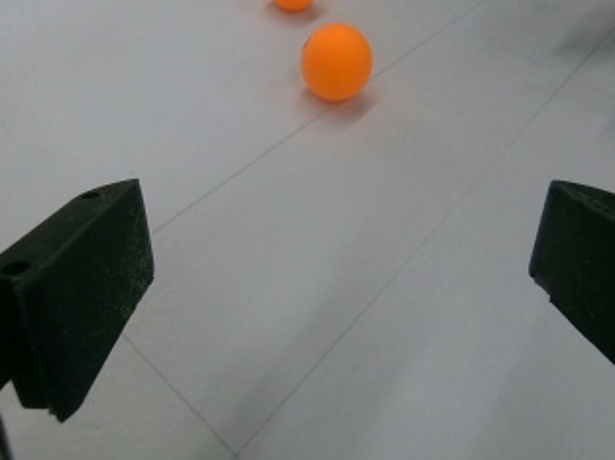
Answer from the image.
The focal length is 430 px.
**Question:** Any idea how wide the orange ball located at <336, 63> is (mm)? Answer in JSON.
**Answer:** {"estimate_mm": 39}

